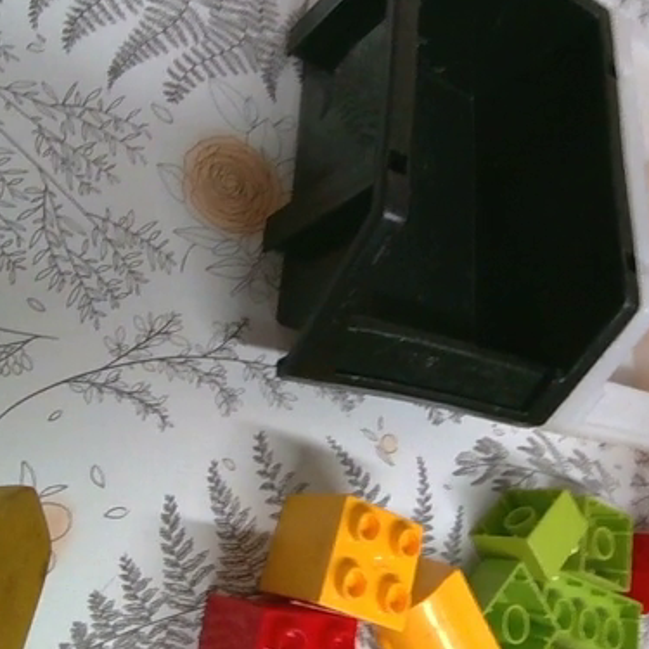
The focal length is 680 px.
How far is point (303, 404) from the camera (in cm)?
24.7
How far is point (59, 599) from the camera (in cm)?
18.6
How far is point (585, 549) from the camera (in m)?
0.276
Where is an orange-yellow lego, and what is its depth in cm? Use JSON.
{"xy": [345, 554], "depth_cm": 19.7}
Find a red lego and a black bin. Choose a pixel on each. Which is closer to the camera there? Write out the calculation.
Red lego: pixel (257, 637), depth ≈ 17.9 cm
Black bin: pixel (452, 234), depth ≈ 31.0 cm
Compare the depths: 17.9 < 31.0
Closer: red lego
